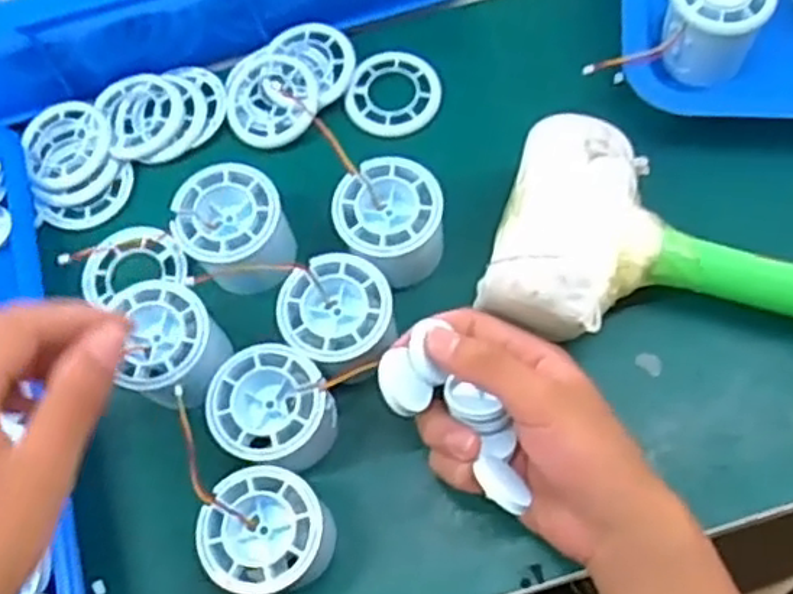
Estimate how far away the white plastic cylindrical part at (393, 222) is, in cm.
44.9
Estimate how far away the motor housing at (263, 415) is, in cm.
41.6
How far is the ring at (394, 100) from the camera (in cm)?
50.2
